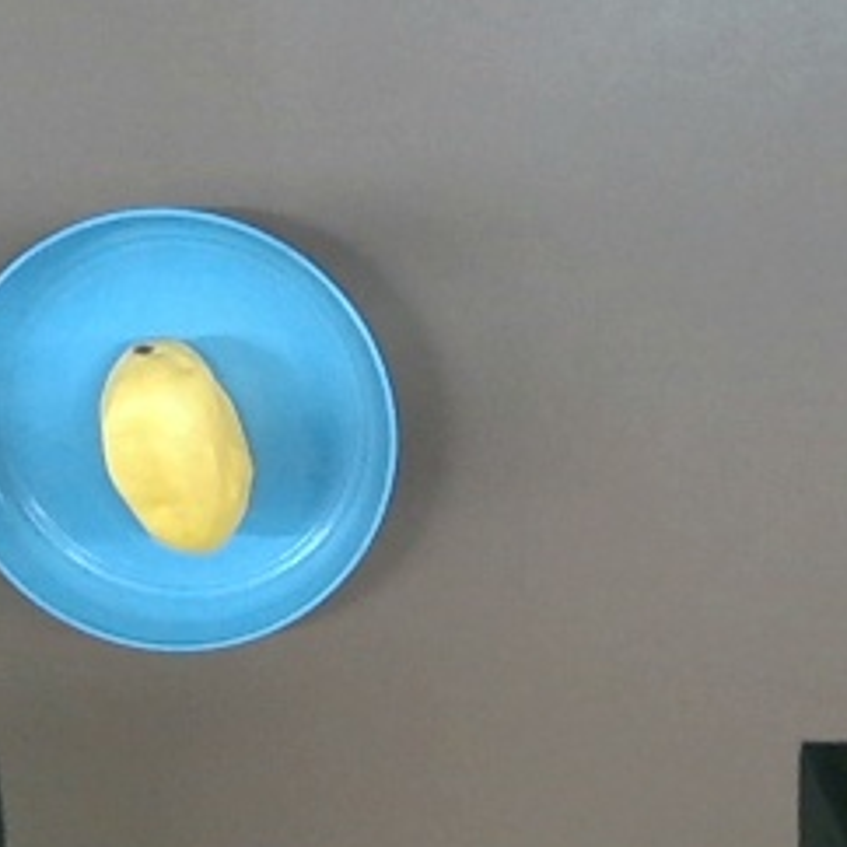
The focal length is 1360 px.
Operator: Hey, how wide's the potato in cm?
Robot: 5.6 cm
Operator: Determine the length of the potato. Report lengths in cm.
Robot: 8.7 cm
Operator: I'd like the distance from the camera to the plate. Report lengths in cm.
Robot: 59.9 cm
